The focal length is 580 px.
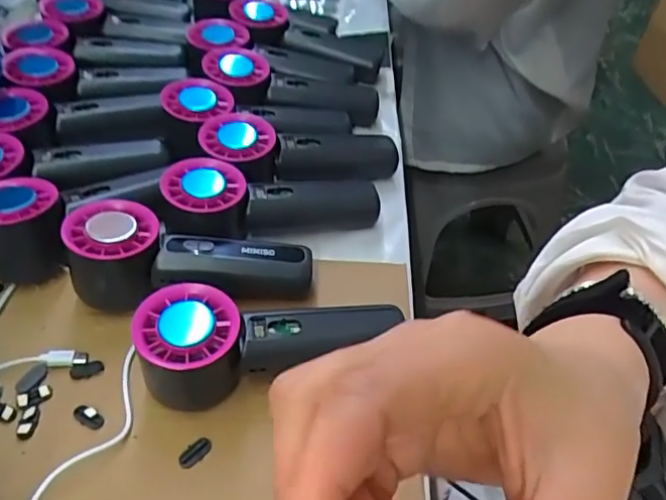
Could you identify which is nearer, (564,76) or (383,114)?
(383,114)

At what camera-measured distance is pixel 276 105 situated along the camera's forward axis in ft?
1.629

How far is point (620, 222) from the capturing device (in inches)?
11.18

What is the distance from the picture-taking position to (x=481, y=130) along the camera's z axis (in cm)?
81.5

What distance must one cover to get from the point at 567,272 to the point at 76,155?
1.174 feet

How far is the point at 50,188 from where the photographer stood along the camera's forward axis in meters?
0.395

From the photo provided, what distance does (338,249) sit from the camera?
43.5cm

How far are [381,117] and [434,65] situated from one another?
0.246 meters

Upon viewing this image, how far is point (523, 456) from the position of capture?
0.484ft

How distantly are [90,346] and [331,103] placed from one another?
29.1cm

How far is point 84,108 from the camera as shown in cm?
48.7

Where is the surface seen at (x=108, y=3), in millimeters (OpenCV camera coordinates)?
(-228, -250, 592)

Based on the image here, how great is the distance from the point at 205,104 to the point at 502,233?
118.3 cm

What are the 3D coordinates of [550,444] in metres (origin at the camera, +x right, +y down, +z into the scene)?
(0.055, 0.049, 0.146)

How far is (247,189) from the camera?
1.363 feet

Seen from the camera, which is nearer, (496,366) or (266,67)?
(496,366)

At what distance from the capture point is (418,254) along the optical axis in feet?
3.480

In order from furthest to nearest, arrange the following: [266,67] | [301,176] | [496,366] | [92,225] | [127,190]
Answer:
1. [266,67]
2. [301,176]
3. [127,190]
4. [92,225]
5. [496,366]

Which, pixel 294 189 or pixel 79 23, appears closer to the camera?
pixel 294 189

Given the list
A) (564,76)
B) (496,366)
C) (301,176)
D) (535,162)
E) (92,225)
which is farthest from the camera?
(535,162)

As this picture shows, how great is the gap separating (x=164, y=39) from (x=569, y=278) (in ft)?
1.534

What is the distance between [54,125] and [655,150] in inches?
70.87

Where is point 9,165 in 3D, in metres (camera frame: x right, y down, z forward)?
(-0.231, -0.060, 0.416)
